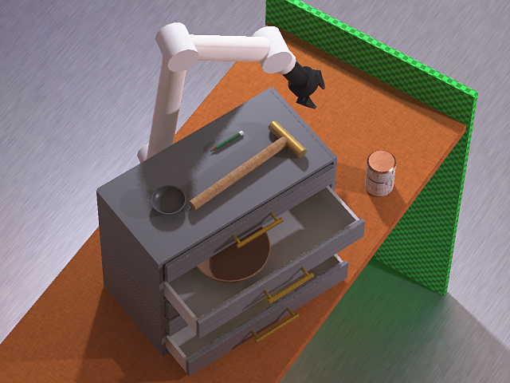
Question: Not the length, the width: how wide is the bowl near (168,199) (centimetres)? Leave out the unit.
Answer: 8

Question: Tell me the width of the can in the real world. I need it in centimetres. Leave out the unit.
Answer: 7

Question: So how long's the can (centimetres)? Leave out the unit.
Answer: 12

